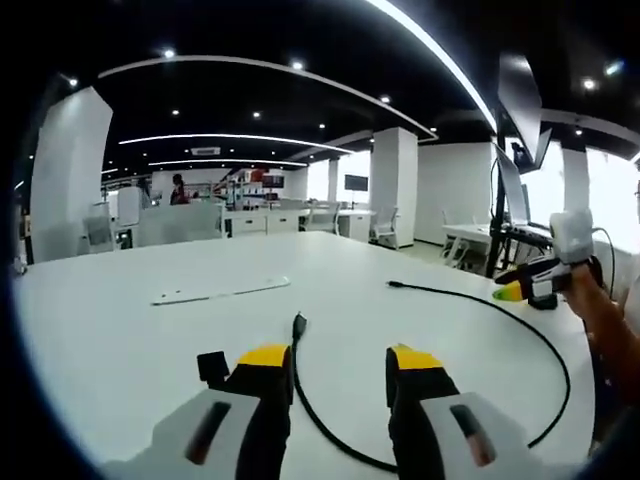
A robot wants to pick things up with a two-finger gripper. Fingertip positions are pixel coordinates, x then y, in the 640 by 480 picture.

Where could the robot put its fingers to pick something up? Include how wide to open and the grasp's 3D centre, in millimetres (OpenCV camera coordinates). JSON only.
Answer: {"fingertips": [[280, 328], [316, 331]], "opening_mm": 50, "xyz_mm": [-49, 113, 267]}

